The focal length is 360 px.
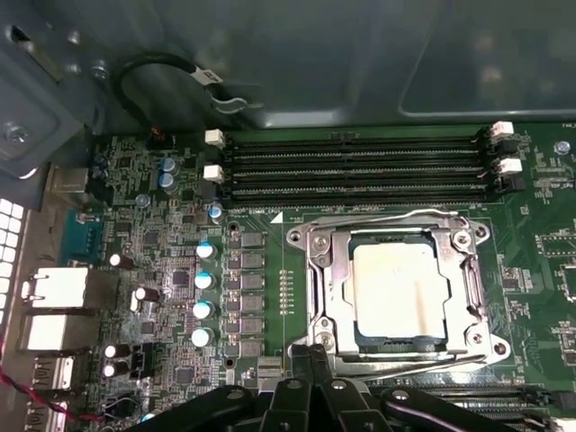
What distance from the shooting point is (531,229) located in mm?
181

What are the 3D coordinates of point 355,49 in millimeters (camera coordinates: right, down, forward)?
(28, -72, 148)

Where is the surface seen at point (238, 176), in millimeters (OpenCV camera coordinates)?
(-26, -23, 189)

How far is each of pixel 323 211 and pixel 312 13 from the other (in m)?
0.091

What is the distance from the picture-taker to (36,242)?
0.157 meters

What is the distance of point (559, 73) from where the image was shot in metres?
0.163

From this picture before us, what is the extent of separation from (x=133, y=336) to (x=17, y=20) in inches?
5.30

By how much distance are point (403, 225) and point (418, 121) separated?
6.1 centimetres

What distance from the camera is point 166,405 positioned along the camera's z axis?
0.163 meters

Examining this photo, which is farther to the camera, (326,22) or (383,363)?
(383,363)

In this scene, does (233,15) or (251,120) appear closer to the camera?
(233,15)

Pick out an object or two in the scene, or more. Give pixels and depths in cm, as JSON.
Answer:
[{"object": "cpu cover", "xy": [326, 292], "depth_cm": 17.0}]

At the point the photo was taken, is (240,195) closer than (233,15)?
No

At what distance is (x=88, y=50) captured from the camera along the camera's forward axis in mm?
142

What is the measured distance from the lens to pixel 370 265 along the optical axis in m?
0.170

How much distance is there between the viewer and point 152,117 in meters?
0.187

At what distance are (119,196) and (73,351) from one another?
0.262 feet

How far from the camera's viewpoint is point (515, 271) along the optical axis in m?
0.175
